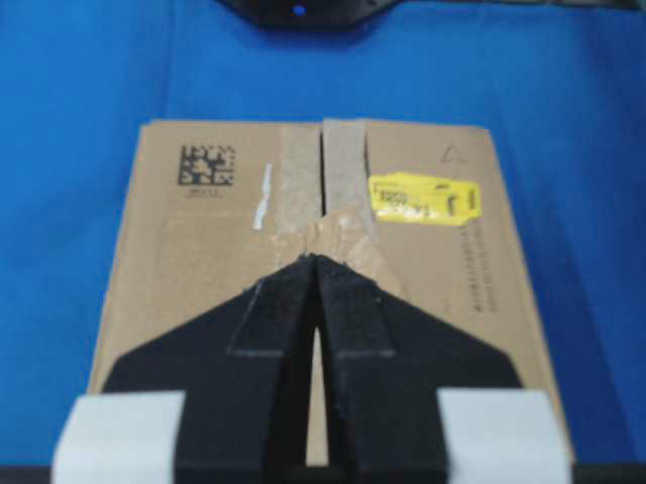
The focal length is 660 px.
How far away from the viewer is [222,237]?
331 mm

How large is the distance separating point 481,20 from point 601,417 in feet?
1.355

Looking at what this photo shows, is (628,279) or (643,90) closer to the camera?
(628,279)

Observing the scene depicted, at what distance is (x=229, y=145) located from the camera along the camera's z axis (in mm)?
367

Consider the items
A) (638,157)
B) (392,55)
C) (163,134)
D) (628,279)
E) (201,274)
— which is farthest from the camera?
(392,55)

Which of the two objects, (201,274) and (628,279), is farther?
(628,279)

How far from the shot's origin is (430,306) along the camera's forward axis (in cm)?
31.5

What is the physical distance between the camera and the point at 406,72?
0.593 m

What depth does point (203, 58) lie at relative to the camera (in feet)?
1.929

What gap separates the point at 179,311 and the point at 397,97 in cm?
33.8

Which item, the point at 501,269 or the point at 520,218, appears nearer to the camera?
the point at 501,269

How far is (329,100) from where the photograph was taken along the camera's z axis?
564 mm

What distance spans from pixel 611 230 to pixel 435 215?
0.699 feet

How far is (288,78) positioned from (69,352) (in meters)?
0.305

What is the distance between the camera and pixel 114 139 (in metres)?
0.520

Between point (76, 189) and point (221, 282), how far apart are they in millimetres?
226

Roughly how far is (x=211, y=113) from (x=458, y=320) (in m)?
0.317

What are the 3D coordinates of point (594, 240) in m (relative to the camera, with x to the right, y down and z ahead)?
(0.203, -0.008, 0.485)

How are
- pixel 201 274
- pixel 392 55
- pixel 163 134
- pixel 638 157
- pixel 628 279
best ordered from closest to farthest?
1. pixel 201 274
2. pixel 163 134
3. pixel 628 279
4. pixel 638 157
5. pixel 392 55

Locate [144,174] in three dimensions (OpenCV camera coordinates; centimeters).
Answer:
(-9.4, -4.1, 35.3)

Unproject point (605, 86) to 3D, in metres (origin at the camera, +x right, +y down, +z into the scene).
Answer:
(0.260, -0.150, 0.596)

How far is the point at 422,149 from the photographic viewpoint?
37.6 centimetres

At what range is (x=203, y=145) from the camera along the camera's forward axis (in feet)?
1.204
